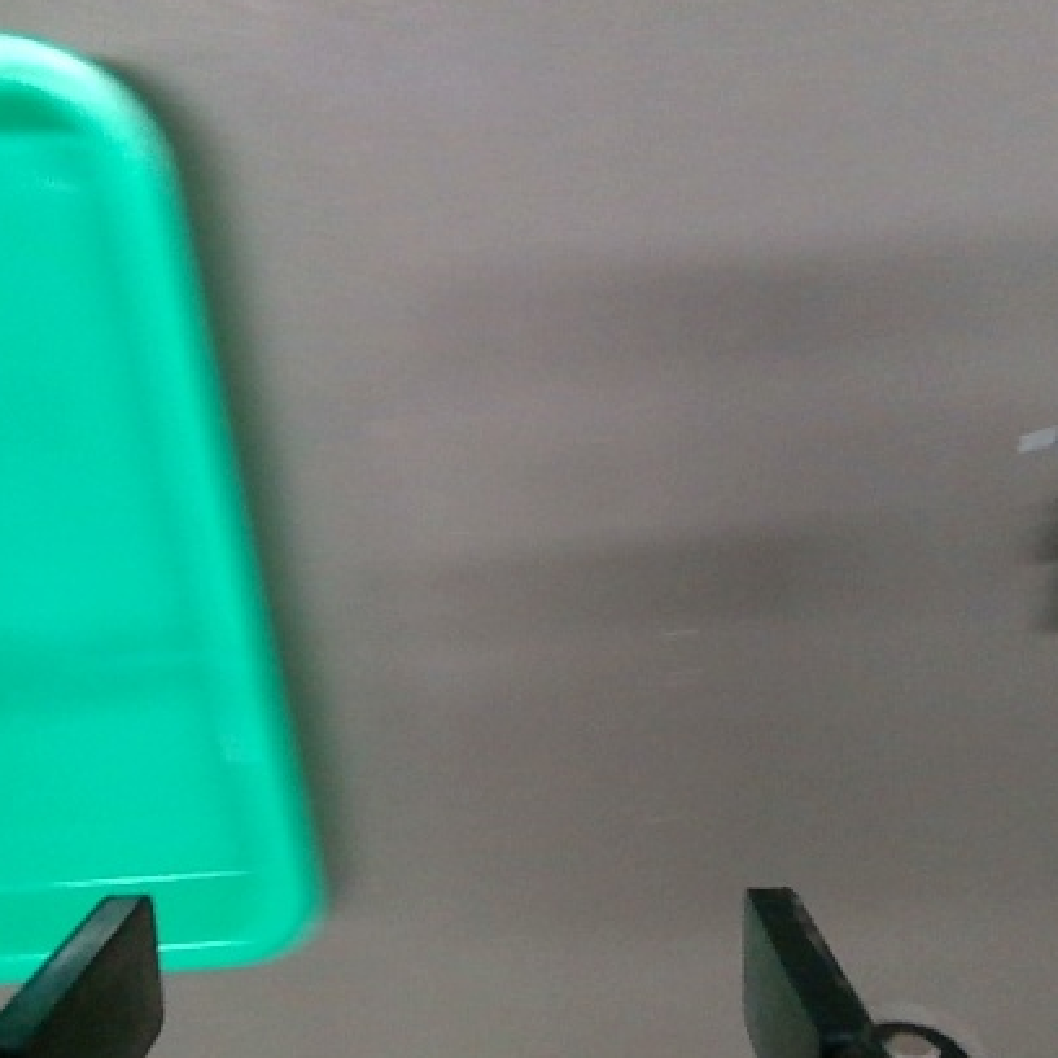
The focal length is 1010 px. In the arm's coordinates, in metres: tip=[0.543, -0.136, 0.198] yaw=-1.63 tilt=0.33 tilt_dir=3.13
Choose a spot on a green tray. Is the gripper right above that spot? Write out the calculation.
Green tray: at (6, 717)
Spot straight below the gripper: (476, 521)
Gap right in the picture ≈ -0.182 m
Gap up in the picture ≈ -0.075 m
Picture right, in the arm's axes = (cos(yaw), sin(yaw)) = (cos(-1.63), sin(-1.63)) = (-0.059, -0.998)
Picture up, in the arm's axes = (-sin(yaw), cos(yaw)) = (0.998, -0.059)
Move = gap right × picture right + gap up × picture up = -0.182 × (-0.059, -0.998) + (-0.075) × (0.998, -0.059) = (-0.064, 0.186) m
Target = tip + move = (0.543, -0.136) + (-0.064, 0.186) = (0.479, 0.050) m
Length of the move = √((-0.064)² + 0.186²) = 0.197 m
Lined up (within 0.02 m)? 0.197 ≥ 0.02, so no
